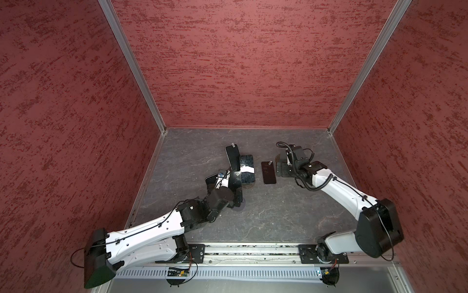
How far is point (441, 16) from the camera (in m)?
0.595
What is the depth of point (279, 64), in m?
0.901
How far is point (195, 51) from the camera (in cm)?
86.2
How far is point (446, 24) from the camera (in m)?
0.577
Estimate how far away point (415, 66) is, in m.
0.682
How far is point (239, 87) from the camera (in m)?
1.008
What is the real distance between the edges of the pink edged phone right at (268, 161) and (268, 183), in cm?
13.6
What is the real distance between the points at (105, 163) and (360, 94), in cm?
131.6
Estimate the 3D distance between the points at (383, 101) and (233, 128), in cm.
83.9
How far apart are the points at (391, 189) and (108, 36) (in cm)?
140.3
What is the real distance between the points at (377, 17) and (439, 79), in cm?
37.5
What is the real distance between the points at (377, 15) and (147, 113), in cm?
125.1
